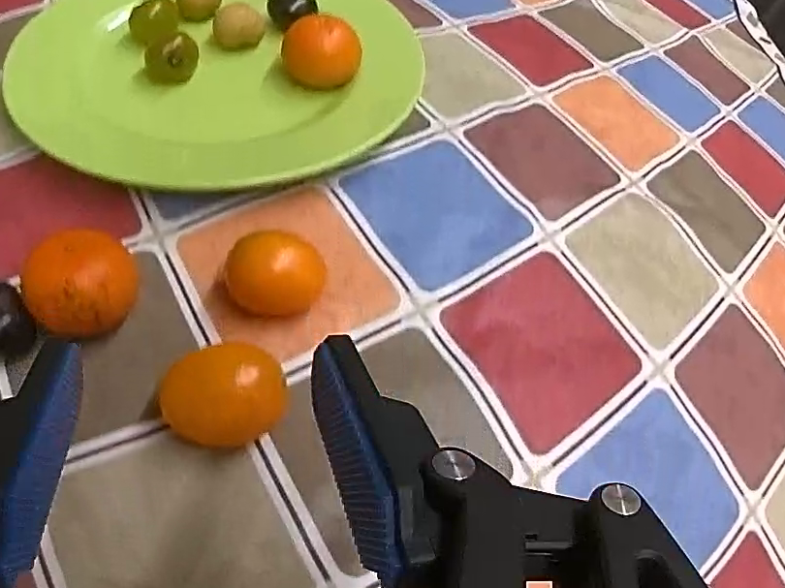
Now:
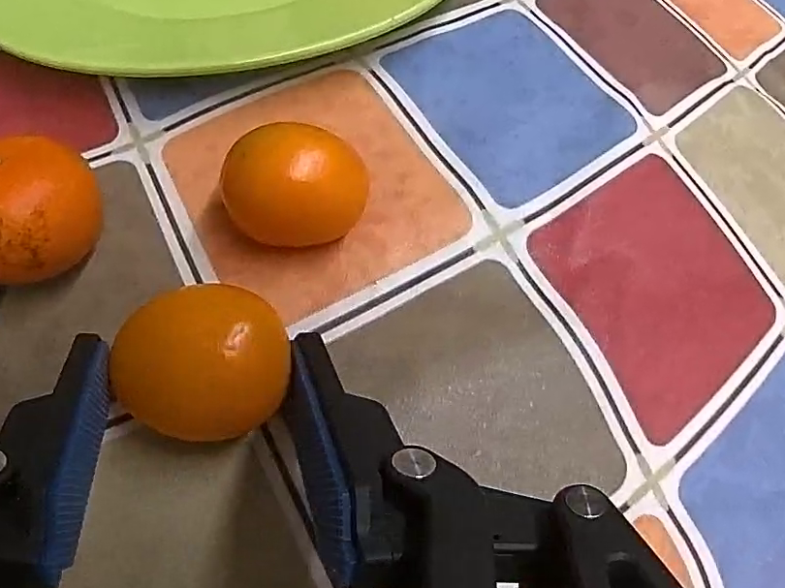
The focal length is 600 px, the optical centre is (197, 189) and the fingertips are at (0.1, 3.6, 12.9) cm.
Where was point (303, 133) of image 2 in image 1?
[282, 236]
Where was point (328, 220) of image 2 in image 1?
[299, 297]
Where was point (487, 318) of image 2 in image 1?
[410, 366]
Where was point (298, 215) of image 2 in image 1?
[278, 293]
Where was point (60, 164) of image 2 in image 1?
[112, 249]
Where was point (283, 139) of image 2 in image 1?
[268, 240]
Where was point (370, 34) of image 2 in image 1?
[332, 164]
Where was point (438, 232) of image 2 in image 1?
[375, 307]
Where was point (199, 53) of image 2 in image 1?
[203, 173]
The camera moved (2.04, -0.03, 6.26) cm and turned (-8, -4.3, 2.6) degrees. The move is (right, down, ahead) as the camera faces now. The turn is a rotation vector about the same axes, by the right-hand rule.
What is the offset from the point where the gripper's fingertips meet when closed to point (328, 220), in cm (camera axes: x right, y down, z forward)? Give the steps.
Same point in image 1: (299, 297)
Lens distortion: too large to triangulate
Depth by eye ≈ 13.5 cm
Right of the camera = (x − centre x) × depth ÷ focal length = (328 − 197) × 13.5 ÷ 600 = 2.9 cm
Down from the camera = (y − centre y) × depth ÷ focal length = (220 − 189) × 13.5 ÷ 600 = 0.7 cm
Offset = (right, down, depth) − fingertips = (2.9, 0.7, 13.5) − (0.1, 3.6, 12.9) = (2.8, -2.9, 0.6) cm
Between the fingers? no
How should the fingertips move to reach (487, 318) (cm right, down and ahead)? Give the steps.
Same point in image 1: (410, 366)
Lens distortion: too large to triangulate
Depth by eye ≈ 13.0 cm
Right of the camera ≈ 7.0 cm
Down from the camera ≈ 3.1 cm
Offset = (right, down, depth) − fingertips = (7.0, 3.1, 13.0) − (0.1, 3.6, 12.9) = (6.9, -0.5, 0.1) cm
Between the fingers? no
